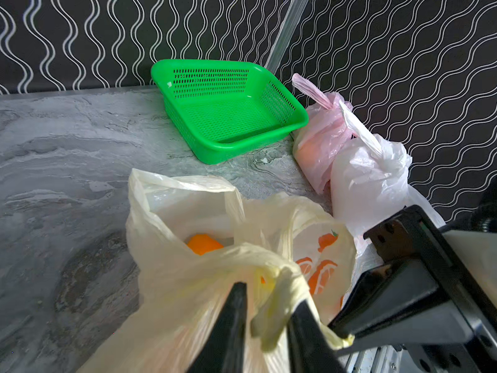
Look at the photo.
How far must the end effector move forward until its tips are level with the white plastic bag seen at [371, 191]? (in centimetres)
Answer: ~31.8 cm
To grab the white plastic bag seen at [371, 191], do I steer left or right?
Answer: right
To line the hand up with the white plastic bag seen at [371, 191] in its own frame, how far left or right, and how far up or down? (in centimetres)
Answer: right by 21.8 cm, down by 13.7 cm
